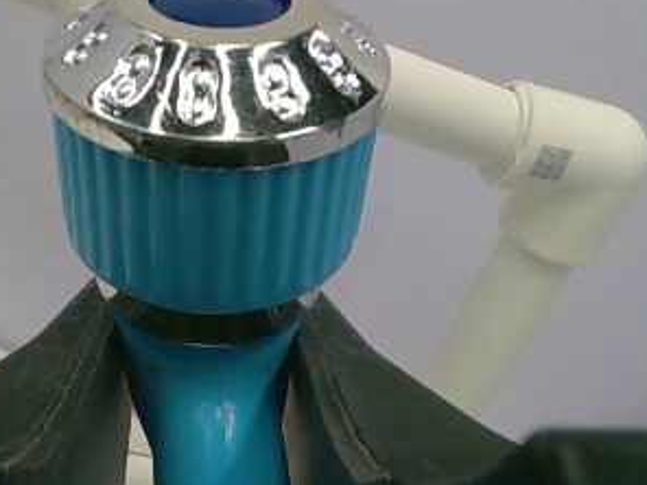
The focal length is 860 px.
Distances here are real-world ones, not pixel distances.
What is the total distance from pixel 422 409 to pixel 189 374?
30 millimetres

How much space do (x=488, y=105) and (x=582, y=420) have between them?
0.402 metres

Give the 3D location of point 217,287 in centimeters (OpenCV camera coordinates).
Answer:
(-1.2, 0.5, 9.5)

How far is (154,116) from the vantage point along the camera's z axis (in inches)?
3.22

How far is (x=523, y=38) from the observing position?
50.8 centimetres

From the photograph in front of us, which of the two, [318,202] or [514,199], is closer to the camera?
[318,202]

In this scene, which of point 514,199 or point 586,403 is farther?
point 586,403

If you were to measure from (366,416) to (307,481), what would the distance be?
18mm

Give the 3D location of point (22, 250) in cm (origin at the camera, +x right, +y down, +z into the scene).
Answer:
(-22.5, 0.6, 62.2)

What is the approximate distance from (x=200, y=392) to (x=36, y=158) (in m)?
0.526

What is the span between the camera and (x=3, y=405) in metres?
0.086

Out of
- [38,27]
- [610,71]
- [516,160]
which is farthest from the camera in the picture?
[38,27]

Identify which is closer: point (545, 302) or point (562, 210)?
point (562, 210)

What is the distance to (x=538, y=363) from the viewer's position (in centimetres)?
59.3

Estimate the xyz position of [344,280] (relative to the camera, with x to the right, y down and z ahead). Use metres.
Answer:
(0.013, 0.026, 0.597)

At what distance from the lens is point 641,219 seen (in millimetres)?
544

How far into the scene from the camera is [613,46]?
0.503 metres

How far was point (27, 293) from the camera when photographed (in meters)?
0.636

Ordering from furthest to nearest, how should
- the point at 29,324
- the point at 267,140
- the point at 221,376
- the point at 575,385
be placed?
the point at 29,324 > the point at 575,385 > the point at 221,376 > the point at 267,140

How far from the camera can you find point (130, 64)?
8.4 centimetres

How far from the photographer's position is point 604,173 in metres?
0.266

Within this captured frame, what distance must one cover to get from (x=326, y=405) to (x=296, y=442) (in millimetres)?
22
